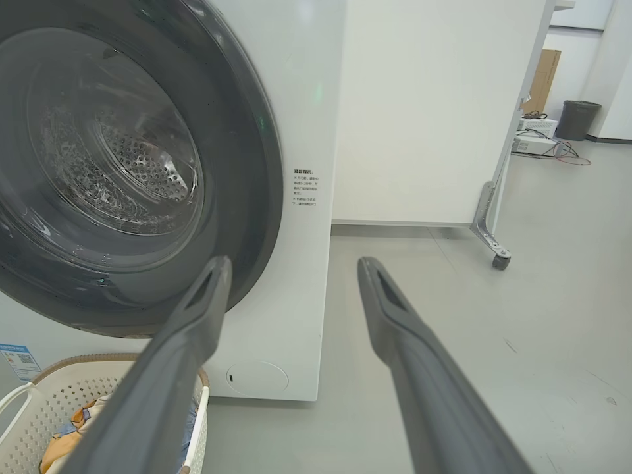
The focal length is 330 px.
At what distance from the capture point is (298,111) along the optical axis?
34.2 cm

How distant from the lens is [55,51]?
31.8cm

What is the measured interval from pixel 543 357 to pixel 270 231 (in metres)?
0.742

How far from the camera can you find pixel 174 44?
0.277 meters

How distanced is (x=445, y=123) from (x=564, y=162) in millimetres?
1704

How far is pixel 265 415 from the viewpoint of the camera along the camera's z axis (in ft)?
1.889

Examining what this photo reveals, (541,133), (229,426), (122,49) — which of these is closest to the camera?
(122,49)

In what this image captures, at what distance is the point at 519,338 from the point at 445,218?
0.471 m

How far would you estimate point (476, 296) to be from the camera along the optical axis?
0.943 meters

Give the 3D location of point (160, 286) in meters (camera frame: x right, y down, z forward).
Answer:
(-0.203, 0.063, 0.404)

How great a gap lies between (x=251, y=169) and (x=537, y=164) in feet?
7.670

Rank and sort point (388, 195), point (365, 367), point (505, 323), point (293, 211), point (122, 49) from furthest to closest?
point (388, 195), point (505, 323), point (365, 367), point (293, 211), point (122, 49)

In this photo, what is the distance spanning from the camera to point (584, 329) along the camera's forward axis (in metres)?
0.844

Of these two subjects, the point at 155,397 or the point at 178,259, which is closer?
the point at 155,397

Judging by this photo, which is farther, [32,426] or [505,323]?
[505,323]

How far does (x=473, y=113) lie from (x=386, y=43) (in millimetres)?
318

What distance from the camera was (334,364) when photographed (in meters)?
0.697

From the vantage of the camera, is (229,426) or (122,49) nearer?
(122,49)

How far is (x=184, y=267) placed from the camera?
398 millimetres

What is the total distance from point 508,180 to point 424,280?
1.167 metres

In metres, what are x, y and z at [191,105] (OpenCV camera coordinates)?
(-0.121, -0.128, 0.311)

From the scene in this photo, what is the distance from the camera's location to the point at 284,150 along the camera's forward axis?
0.359 m

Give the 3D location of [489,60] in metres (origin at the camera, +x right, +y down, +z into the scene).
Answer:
(0.450, -0.462, 0.923)
